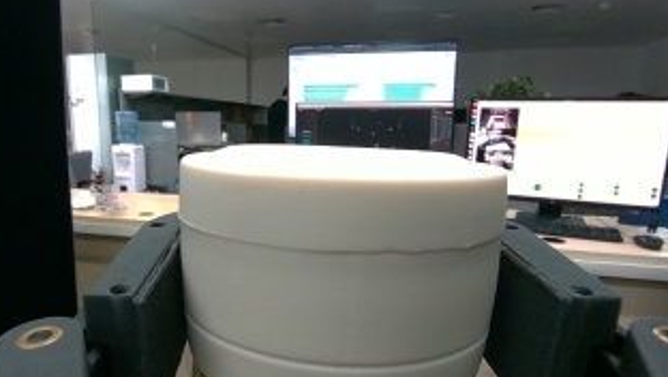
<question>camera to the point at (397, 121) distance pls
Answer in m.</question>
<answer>1.85 m</answer>
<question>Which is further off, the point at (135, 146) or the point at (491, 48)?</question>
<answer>the point at (491, 48)</answer>
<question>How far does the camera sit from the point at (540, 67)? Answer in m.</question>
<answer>5.43 m</answer>
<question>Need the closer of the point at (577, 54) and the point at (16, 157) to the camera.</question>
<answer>the point at (16, 157)</answer>
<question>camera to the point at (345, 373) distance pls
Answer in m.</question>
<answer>0.07 m</answer>
